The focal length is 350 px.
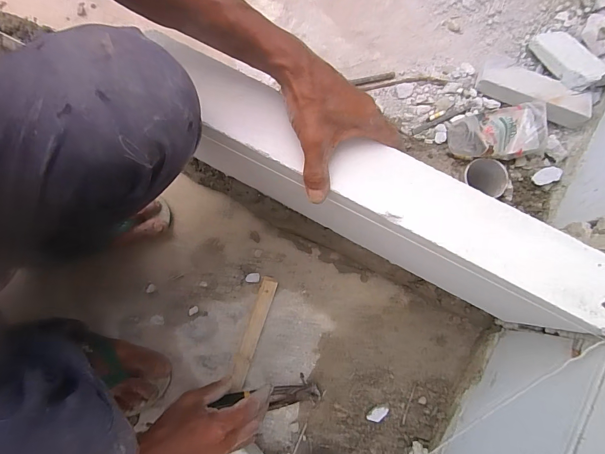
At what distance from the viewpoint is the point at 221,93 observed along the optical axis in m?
0.391

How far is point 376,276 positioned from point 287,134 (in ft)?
1.050

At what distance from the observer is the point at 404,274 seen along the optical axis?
54.7 centimetres

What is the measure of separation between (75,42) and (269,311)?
447 millimetres

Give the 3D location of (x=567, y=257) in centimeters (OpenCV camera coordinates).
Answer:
(26.8, 3.0, 35.2)

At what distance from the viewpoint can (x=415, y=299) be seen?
593mm

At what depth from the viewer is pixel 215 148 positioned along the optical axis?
54.6 cm

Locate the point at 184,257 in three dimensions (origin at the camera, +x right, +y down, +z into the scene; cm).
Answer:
(-20.2, 5.2, 59.7)

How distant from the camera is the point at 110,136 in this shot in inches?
9.30

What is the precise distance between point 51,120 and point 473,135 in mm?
611

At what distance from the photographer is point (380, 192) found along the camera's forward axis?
0.365 metres

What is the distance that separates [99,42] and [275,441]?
1.841 ft

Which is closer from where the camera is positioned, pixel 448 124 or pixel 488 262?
pixel 488 262

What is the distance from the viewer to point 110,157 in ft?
0.811

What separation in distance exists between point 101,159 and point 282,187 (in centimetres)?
31.8

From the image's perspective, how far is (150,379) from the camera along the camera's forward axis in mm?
536

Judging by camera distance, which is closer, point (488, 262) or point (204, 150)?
point (488, 262)

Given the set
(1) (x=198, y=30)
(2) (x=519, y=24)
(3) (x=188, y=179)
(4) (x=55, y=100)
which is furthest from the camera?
(2) (x=519, y=24)

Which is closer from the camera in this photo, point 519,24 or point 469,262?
point 469,262

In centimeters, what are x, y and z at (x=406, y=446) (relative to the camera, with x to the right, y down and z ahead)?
(16.1, 34.0, 53.8)

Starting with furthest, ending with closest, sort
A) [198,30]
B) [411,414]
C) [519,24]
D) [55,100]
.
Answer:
1. [519,24]
2. [411,414]
3. [198,30]
4. [55,100]

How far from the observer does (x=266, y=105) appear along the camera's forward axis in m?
0.390

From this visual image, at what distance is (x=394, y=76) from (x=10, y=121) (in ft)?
2.012
